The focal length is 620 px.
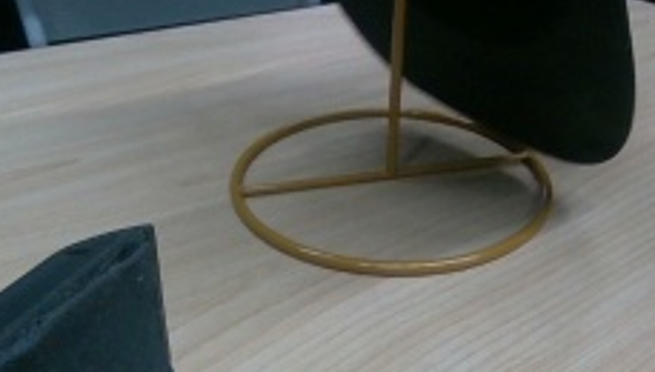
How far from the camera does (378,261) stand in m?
0.25

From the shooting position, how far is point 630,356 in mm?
206

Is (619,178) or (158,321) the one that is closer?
(158,321)

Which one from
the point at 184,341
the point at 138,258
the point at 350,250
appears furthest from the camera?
the point at 350,250

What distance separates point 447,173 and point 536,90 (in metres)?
0.08

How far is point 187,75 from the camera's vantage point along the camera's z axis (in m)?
0.46

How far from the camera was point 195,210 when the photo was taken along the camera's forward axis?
30.1cm

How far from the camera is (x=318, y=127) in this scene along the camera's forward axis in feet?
1.23

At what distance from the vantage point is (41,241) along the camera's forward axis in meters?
0.28

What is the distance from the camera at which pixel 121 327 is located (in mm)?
81

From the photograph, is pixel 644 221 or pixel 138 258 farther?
pixel 644 221

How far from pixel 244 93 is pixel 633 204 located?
25.4 centimetres

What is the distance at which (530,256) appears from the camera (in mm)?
260

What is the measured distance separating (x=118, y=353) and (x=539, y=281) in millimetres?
200

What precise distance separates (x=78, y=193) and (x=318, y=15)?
1.070 ft

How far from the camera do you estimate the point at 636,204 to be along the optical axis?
0.29 metres

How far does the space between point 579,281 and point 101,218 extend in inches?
8.41

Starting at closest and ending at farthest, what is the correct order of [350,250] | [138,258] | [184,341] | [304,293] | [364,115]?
[138,258]
[184,341]
[304,293]
[350,250]
[364,115]

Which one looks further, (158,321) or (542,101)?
(542,101)

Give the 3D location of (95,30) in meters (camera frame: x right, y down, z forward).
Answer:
(-0.603, -0.408, 1.761)

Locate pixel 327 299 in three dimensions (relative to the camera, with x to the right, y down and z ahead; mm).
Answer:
(0, 44, 241)

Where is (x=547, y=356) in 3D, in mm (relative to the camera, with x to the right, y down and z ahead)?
(78, 60, 208)

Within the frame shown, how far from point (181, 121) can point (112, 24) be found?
1512mm
